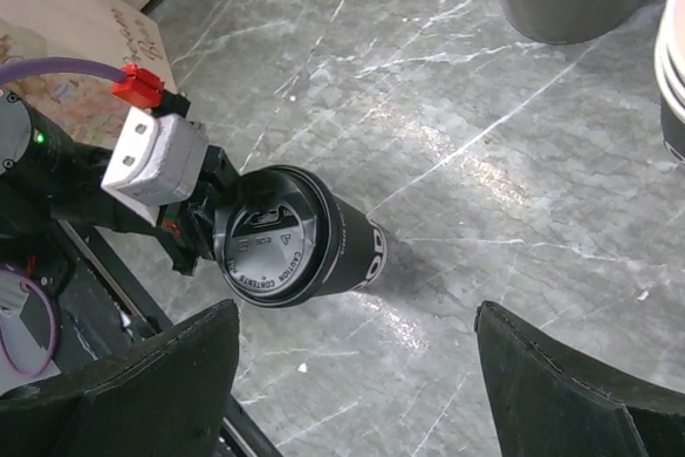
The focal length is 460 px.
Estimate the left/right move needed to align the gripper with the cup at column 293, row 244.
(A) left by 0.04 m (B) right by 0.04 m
(A) left by 0.04 m
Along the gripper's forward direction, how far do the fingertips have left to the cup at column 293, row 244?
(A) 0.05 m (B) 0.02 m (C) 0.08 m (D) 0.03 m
(C) 0.08 m
